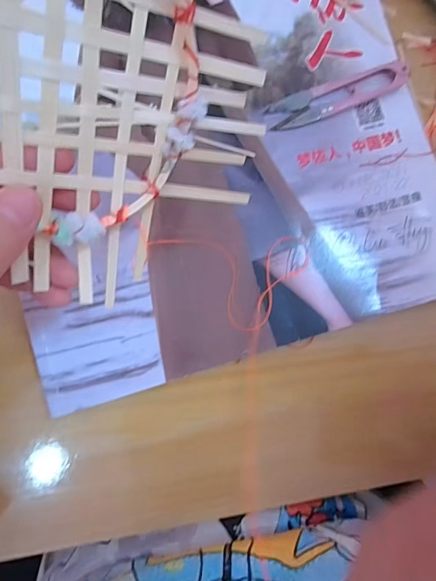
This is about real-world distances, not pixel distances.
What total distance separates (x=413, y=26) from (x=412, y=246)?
165 mm

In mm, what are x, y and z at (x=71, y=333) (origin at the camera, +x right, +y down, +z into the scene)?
(-87, 26, 230)

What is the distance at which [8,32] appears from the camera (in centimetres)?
12.7

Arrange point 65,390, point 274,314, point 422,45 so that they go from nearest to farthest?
point 65,390, point 274,314, point 422,45

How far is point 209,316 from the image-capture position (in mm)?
245

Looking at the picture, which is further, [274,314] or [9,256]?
[274,314]

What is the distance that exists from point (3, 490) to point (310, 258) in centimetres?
23.6

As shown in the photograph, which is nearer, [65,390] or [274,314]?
[65,390]

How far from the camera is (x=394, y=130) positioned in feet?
0.882

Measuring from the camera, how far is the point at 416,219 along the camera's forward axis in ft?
0.862

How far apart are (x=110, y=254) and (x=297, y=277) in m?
0.125

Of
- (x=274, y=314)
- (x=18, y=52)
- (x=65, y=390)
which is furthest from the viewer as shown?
(x=274, y=314)

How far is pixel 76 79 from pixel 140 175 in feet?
0.339

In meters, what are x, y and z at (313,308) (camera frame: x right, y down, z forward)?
(0.062, 0.012, 0.251)

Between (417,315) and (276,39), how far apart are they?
212 millimetres

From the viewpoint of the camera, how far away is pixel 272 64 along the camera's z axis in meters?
0.265

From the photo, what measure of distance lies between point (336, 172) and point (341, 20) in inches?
4.34

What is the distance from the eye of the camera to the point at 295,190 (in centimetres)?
26.0

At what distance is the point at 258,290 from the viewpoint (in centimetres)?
24.8

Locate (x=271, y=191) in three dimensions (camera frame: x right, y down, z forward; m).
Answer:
(0.036, -0.066, 0.257)

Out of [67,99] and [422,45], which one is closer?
[67,99]

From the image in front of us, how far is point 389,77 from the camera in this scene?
0.865 ft

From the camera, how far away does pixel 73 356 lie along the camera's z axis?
0.750 ft
